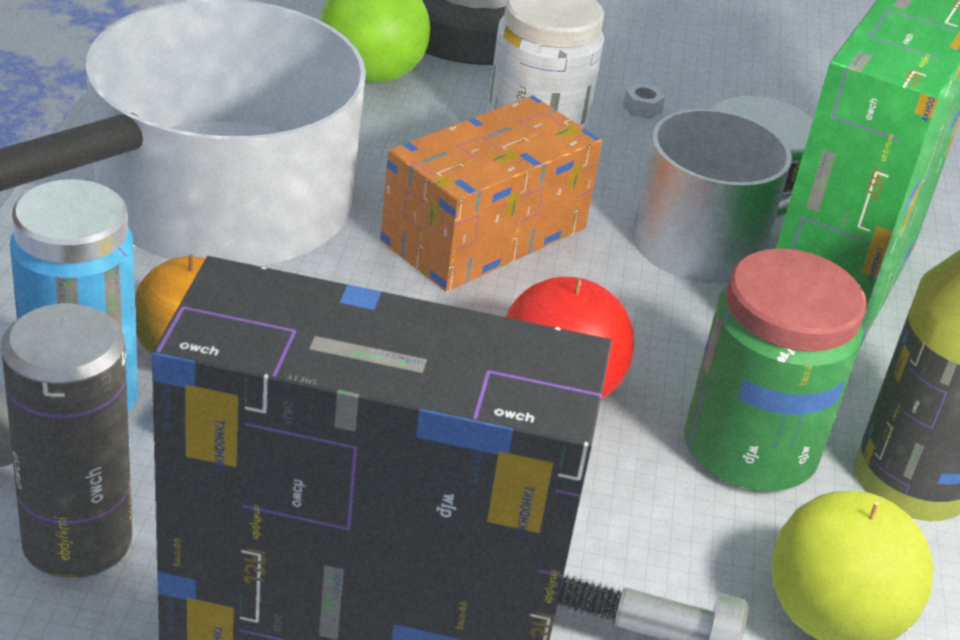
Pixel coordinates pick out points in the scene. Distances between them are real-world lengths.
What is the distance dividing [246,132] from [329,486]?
53.7cm

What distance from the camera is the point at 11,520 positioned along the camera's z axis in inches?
30.49

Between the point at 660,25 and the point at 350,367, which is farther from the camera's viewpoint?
the point at 660,25

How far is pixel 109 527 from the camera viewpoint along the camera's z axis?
73.5 centimetres

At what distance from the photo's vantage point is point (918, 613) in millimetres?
743

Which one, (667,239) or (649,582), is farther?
(667,239)

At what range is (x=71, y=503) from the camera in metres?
0.71

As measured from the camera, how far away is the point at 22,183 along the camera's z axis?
33.01 inches

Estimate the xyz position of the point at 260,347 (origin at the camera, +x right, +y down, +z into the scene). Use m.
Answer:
(-0.079, 0.010, 0.560)

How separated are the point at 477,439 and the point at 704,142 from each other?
0.53 metres

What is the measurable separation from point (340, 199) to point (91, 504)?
0.32m

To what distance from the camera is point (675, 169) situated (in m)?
0.96

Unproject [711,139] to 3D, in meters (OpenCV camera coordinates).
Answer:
(0.154, -0.120, 1.030)

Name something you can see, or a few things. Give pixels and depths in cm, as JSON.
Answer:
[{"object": "box", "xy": [878, 144], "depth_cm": 83.8}, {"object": "jar", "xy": [549, 55], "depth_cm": 102.6}]

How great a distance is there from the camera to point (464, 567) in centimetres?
58.8

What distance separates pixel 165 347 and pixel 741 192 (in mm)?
493

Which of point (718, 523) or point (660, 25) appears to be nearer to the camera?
point (718, 523)

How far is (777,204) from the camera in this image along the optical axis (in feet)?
3.24
